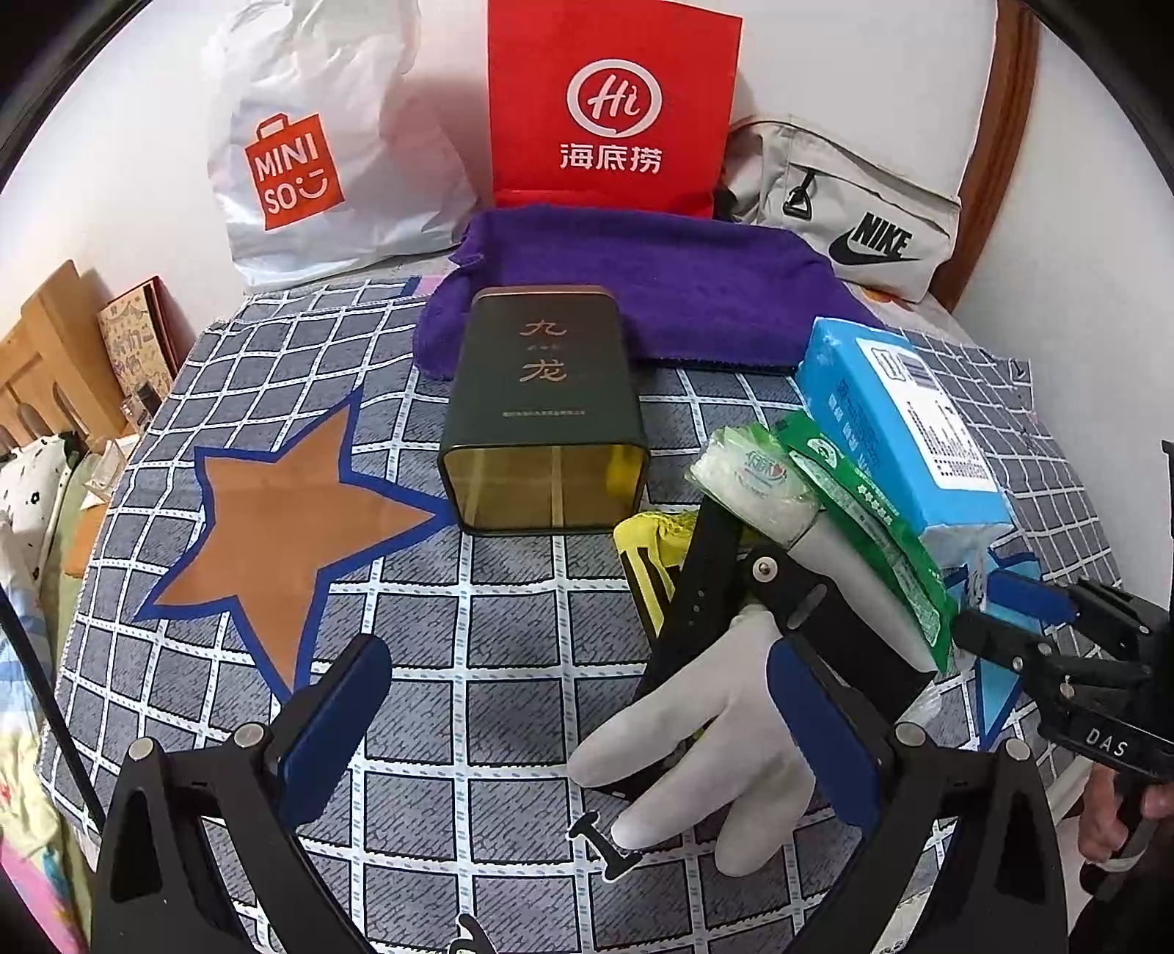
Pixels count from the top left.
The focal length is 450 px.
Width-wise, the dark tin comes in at eight centimetres.
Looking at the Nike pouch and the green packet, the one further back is the Nike pouch.
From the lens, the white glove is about twelve centimetres away.
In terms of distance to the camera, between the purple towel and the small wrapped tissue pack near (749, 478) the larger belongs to the purple towel.
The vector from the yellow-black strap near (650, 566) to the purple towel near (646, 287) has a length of twenty-six centimetres.
